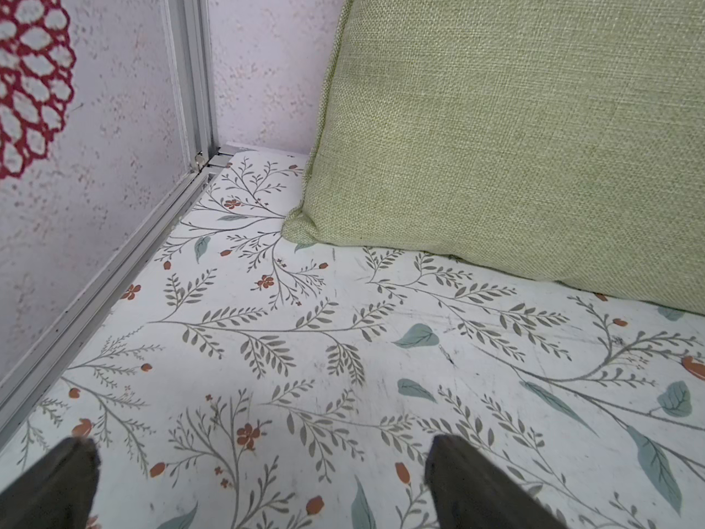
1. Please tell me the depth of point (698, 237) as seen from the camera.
24.9 centimeters
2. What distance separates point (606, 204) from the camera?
24.6 centimeters
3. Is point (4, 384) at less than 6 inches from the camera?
No
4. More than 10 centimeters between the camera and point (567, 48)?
Yes
